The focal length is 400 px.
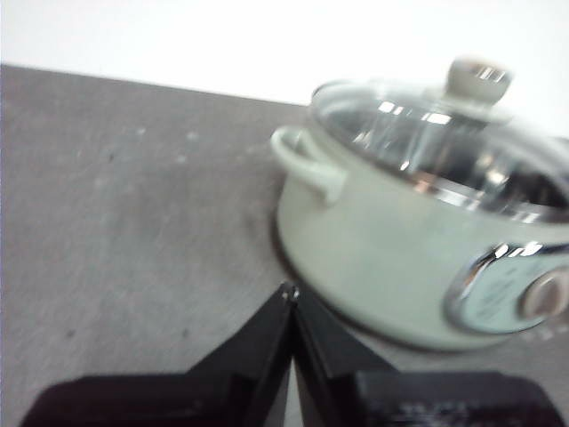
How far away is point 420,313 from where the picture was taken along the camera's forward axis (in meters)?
0.277

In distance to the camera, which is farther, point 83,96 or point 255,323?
point 83,96

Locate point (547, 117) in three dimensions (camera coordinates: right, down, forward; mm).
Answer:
(612, -230, 969)

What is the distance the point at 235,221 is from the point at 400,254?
199mm

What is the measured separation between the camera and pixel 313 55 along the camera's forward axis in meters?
0.750

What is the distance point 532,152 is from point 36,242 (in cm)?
44.8

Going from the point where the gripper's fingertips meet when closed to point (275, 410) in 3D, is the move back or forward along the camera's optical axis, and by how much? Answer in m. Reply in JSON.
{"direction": "back", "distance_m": 0.037}

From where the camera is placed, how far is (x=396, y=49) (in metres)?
0.781

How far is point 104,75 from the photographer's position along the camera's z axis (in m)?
0.678

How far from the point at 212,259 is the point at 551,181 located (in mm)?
308

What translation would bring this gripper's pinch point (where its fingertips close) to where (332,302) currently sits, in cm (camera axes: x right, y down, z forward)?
(3.2, 4.2, 18.1)

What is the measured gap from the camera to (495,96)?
29.6cm

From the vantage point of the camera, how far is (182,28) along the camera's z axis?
0.670m

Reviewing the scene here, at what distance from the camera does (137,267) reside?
1.077 ft

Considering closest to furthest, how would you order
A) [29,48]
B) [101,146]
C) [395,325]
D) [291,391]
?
[291,391]
[395,325]
[101,146]
[29,48]

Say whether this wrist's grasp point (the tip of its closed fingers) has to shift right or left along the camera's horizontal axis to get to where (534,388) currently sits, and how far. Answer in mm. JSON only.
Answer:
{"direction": "right", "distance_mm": 33}

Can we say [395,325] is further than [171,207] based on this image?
No

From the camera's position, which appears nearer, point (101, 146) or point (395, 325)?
point (395, 325)

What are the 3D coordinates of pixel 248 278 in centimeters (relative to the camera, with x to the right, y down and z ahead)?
(-3.7, 5.6, 34.6)

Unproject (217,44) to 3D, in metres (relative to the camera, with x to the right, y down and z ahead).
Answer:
(-0.127, -0.292, 0.699)

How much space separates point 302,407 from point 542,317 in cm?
23.6

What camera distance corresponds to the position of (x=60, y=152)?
44.8 cm

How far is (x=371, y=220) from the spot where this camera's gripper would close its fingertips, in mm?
145

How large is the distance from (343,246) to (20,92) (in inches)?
20.57

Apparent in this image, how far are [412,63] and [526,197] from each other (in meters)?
0.515

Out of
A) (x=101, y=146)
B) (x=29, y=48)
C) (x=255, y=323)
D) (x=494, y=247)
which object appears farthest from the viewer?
(x=29, y=48)

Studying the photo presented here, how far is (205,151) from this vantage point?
1.741ft
